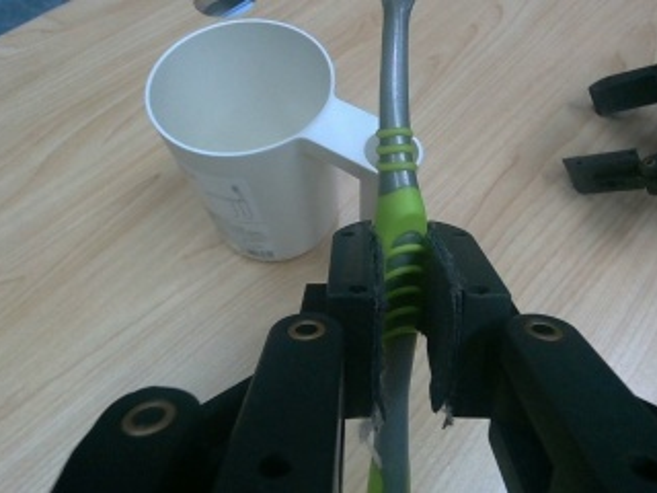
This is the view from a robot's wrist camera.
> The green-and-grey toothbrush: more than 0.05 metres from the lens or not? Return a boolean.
True
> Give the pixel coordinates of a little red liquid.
No little red liquid in view, so I can't say.
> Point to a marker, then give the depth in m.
I don't see the marker anywhere in the frame.
